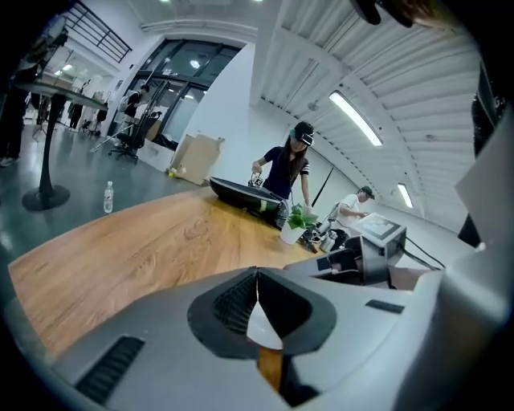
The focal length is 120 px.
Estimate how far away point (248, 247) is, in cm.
35.8
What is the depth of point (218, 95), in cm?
241.5
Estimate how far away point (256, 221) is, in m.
0.639
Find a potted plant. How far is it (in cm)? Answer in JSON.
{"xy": [299, 220], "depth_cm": 50.6}
